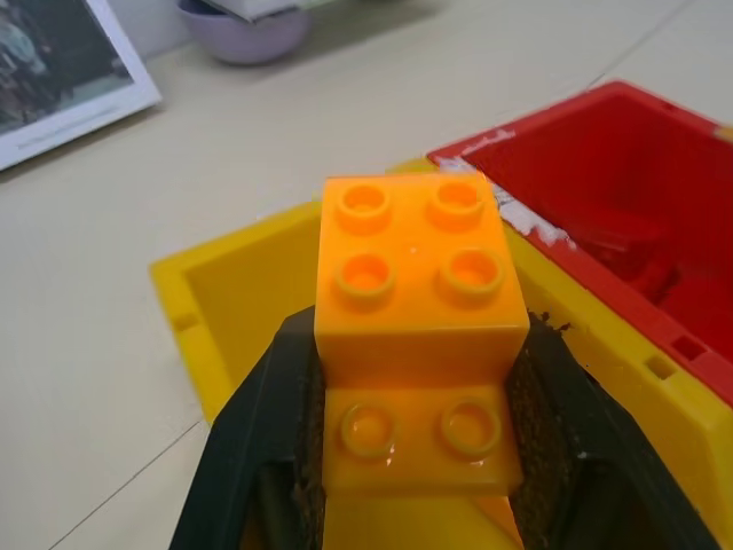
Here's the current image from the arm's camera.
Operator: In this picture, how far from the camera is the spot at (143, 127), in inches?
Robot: 15.7 in
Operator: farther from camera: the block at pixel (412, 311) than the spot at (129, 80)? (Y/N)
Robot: N
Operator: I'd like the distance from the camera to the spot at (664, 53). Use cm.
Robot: 42.5 cm
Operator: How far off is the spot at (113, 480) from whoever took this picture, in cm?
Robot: 19.5 cm
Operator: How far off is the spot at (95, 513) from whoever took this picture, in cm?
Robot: 18.7 cm
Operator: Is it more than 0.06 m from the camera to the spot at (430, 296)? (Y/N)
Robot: Y
